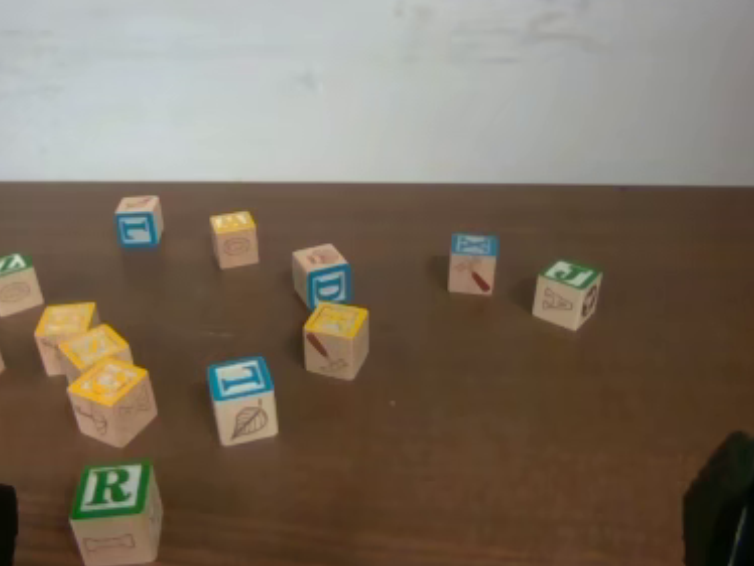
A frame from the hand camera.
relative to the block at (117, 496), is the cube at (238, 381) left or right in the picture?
right
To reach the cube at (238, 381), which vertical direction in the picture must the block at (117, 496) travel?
up
